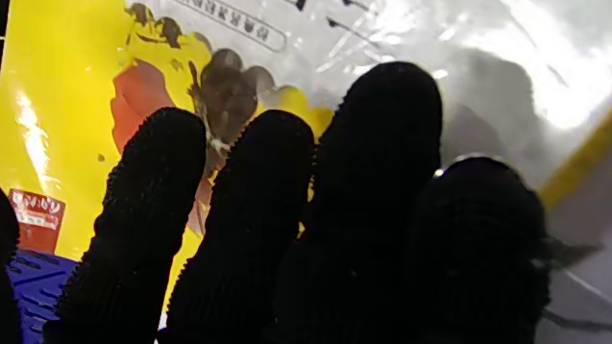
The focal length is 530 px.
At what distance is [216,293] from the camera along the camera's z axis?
9.4cm

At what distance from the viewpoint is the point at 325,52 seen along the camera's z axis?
0.434 feet

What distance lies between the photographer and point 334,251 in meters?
0.088

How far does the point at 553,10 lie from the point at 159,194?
0.074m

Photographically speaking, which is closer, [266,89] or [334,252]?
[334,252]

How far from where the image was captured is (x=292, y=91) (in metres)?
0.139

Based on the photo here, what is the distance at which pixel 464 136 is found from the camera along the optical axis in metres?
0.113

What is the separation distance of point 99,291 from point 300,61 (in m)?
0.076

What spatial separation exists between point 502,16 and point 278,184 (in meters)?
0.048

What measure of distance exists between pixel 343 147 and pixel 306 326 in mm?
30

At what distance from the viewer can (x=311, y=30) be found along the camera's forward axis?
0.436 ft

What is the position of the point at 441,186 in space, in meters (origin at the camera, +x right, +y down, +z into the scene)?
(0.019, 0.002, 0.085)

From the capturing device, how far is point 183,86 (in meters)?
0.154

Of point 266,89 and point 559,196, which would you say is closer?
point 559,196

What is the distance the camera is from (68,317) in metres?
0.091

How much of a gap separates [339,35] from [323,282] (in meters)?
0.065

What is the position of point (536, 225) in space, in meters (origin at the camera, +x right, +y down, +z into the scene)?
(0.030, 0.008, 0.083)

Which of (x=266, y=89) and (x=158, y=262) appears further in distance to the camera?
(x=266, y=89)

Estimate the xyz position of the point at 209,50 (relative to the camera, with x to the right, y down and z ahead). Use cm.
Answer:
(-2.7, -3.4, 14.8)

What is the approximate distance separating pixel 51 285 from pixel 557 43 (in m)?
0.261

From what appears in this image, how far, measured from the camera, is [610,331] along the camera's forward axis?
0.324 feet
